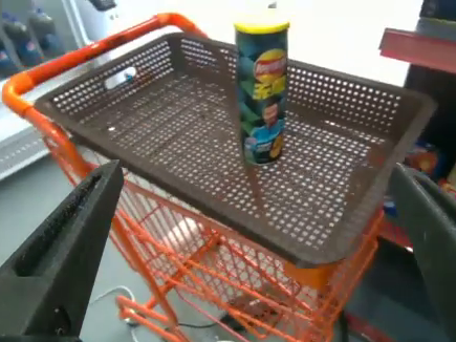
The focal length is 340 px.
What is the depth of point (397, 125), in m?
0.53
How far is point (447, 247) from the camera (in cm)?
9.7
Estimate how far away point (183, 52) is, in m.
0.69
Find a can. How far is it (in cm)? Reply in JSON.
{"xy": [262, 29], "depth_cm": 38.2}
